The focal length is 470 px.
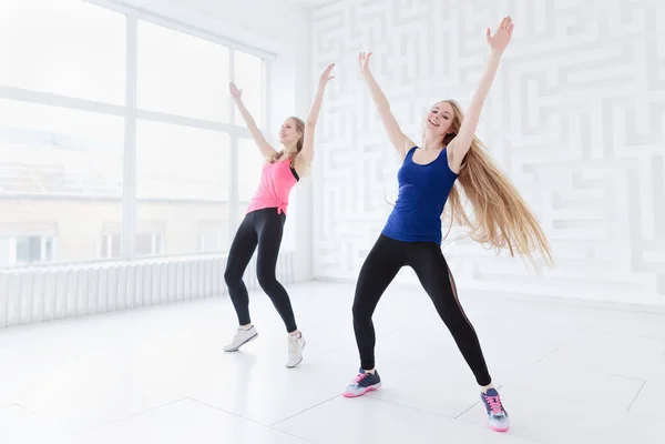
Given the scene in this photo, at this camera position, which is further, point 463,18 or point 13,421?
point 463,18

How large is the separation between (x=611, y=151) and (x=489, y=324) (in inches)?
61.5

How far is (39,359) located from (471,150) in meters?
2.14

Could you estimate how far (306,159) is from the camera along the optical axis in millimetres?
2291

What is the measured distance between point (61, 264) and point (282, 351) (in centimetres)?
203

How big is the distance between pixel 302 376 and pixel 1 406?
41.9 inches

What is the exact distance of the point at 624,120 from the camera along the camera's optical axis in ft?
10.7

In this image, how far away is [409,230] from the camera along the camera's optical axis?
162cm

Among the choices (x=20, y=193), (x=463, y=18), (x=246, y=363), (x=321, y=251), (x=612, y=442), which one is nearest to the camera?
(x=612, y=442)

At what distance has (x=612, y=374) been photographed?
196 centimetres

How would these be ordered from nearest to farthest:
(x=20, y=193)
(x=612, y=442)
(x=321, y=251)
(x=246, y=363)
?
(x=612, y=442), (x=246, y=363), (x=20, y=193), (x=321, y=251)

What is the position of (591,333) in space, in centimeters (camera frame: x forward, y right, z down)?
(266, 148, 64)

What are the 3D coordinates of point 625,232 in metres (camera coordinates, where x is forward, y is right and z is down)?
(3.23, 2.03, 0.07)

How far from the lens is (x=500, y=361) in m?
2.16

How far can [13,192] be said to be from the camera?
10.5 ft

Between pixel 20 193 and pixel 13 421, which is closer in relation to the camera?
pixel 13 421

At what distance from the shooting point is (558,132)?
137 inches

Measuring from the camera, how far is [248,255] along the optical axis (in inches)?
89.4

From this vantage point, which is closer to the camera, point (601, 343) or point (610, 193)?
point (601, 343)

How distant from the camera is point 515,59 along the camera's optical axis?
368 cm

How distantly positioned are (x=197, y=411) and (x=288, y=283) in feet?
10.2

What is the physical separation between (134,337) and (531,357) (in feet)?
6.79

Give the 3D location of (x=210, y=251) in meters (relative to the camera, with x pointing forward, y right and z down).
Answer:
(4.43, -1.16, 0.28)
